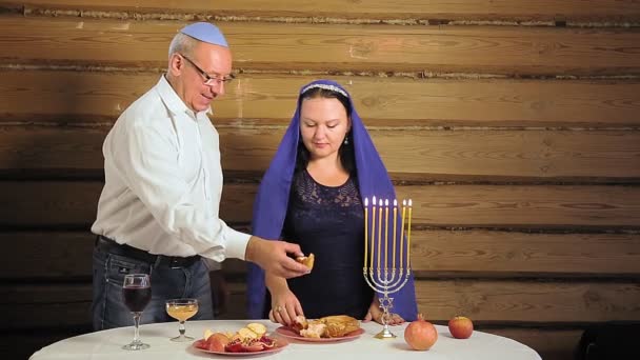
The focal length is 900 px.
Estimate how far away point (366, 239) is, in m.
4.096
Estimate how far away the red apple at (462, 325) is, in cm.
340.4
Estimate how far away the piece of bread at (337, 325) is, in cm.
337.9
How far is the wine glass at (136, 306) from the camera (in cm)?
319.3
